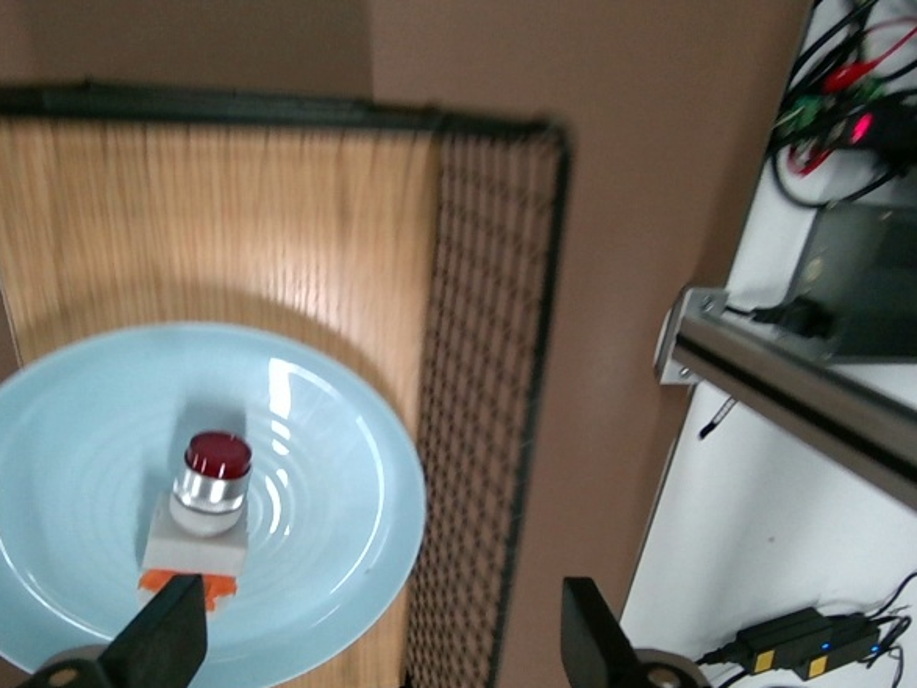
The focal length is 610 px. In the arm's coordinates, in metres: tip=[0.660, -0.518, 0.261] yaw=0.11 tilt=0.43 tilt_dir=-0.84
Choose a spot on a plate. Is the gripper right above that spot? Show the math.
Plate: at (44, 518)
Spot straight below the gripper: (331, 428)
Offset right in the image ≈ -0.118 m
Offset up in the image ≈ -0.023 m
Image right, in the arm's axes = (cos(yaw), sin(yaw)) = (cos(0.11), sin(0.11)) = (0.994, 0.110)
Image up, in the arm's axes = (-sin(yaw), cos(yaw)) = (-0.110, 0.994)
Move = offset right × image right + offset up × image up = -0.118 × (0.994, 0.110) + (-0.023) × (-0.110, 0.994) = (-0.115, -0.036) m
Target = tip + move = (0.660, -0.518) + (-0.115, -0.036) = (0.545, -0.554) m
Distance to move = √((-0.115)² + (-0.036)²) = 0.121 m
Lined up (within 0.02 m)? 0.121 ≥ 0.02, so no
